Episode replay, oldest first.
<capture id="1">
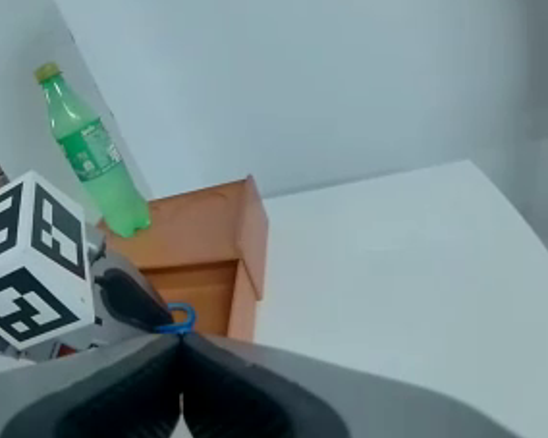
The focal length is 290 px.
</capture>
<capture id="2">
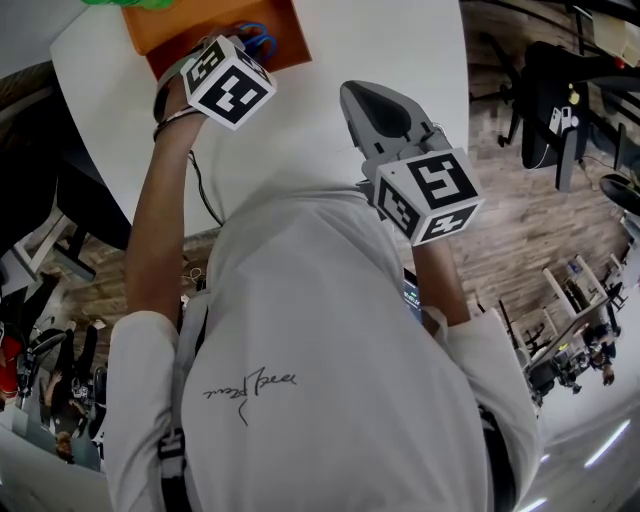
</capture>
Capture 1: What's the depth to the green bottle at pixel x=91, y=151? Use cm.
27.7

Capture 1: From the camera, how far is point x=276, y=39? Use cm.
48.5

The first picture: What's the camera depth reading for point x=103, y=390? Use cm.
6.1

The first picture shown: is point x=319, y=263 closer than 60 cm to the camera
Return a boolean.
True

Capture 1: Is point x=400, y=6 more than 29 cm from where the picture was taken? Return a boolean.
True

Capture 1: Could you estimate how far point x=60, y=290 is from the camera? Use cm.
12.1

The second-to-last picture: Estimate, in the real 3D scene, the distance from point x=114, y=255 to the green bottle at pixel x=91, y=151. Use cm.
13.4

